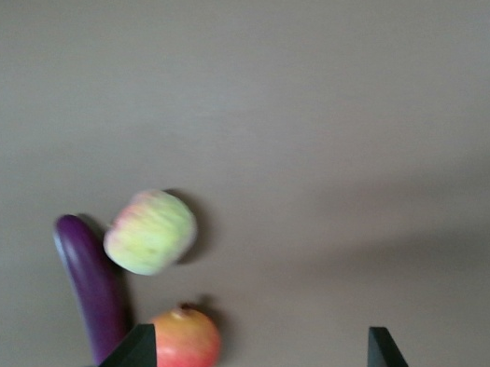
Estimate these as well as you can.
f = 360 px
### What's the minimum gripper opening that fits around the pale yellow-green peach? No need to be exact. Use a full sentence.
The real-world width of the pale yellow-green peach is close to 3 inches.

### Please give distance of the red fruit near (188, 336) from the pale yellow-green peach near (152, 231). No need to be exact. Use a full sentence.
The distance separating the red fruit near (188, 336) and the pale yellow-green peach near (152, 231) is roughly 4 inches.

